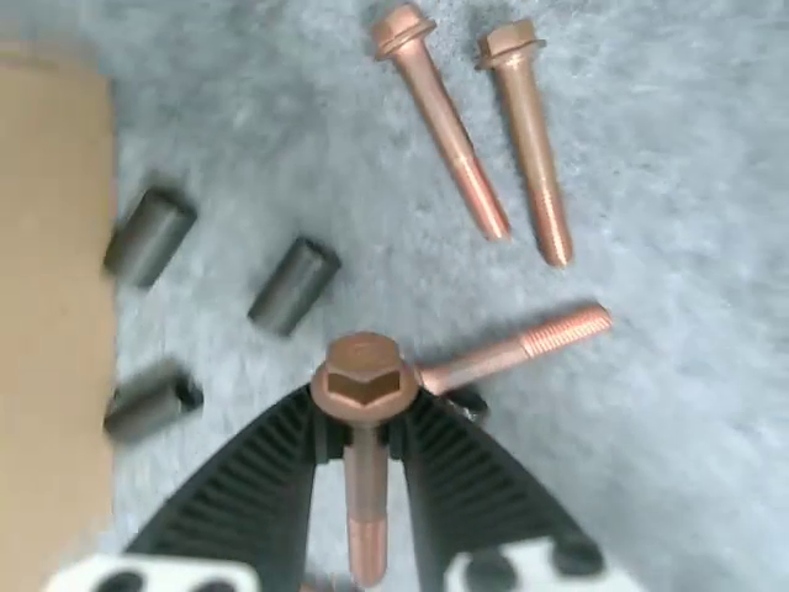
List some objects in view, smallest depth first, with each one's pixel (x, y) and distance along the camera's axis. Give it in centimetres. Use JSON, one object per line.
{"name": "cardboard box", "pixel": [57, 197], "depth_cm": 16.7}
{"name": "dark metal cylinder", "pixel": [307, 268], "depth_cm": 18.3}
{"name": "dark metal cylinder", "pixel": [138, 252], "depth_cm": 18.8}
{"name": "dark metal cylinder", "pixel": [467, 402], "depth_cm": 19.6}
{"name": "dark metal cylinder", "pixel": [158, 396], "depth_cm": 20.5}

